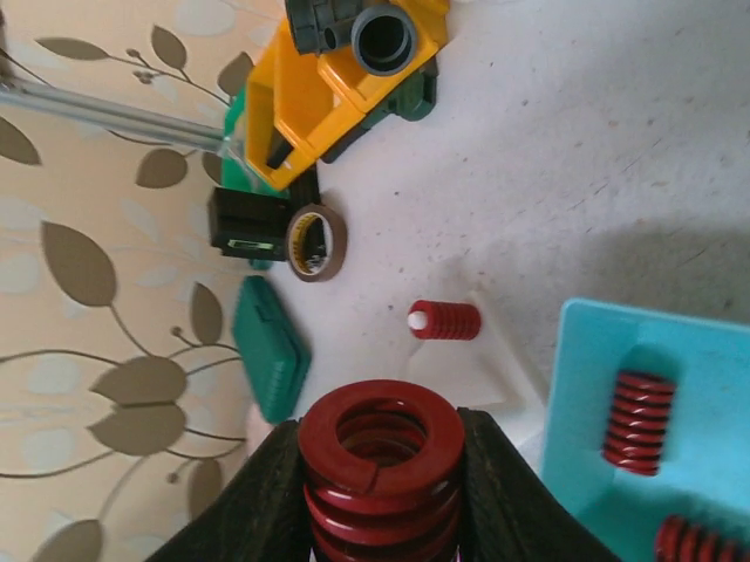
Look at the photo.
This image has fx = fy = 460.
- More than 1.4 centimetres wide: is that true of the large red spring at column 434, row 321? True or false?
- true
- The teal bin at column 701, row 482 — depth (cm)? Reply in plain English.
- The distance between the lens and the teal bin at column 701, row 482 is 24.0 centimetres.
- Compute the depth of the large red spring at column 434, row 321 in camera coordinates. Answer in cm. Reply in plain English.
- The large red spring at column 434, row 321 appears at a camera distance of 33.3 centimetres.
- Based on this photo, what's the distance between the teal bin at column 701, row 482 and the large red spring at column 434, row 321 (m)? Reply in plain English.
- The distance from the teal bin at column 701, row 482 to the large red spring at column 434, row 321 is 0.178 metres.
